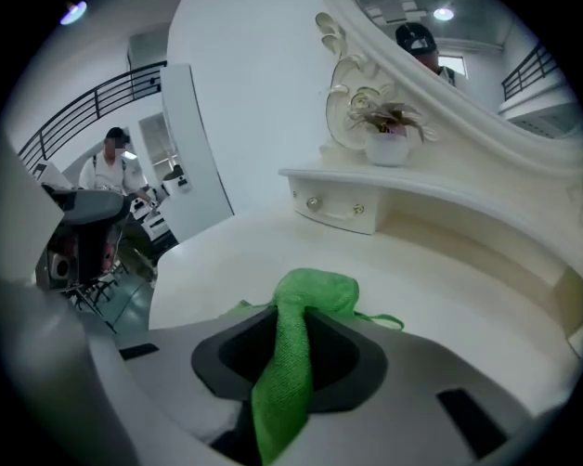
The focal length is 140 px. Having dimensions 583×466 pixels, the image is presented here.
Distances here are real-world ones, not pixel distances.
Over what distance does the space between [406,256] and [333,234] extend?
0.11 meters

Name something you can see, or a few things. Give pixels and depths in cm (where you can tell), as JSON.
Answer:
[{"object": "green cloth", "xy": [307, 302], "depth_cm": 10.6}, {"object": "cream tabletop", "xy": [480, 293]}, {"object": "small potted plant", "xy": [385, 135], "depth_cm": 13.2}]

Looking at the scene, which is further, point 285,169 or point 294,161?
point 294,161

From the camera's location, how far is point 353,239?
0.635 feet

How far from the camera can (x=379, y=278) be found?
0.435 feet

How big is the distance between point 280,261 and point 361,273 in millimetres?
101

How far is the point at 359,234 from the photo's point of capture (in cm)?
19.9

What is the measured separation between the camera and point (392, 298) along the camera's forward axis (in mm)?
110

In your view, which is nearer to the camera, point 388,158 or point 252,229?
point 388,158

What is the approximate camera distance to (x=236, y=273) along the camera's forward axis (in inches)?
7.06

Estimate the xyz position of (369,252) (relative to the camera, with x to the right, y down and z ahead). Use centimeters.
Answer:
(10.0, 2.6, 16.6)

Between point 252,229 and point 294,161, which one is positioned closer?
point 252,229

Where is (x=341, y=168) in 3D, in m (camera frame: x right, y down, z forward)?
(0.068, -0.090, 0.178)

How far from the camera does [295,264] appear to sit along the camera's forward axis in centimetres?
17.6

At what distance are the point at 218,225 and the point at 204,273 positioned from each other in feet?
0.54

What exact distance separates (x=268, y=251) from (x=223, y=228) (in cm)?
15.6

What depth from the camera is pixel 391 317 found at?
9.7 cm

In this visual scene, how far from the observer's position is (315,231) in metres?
0.23
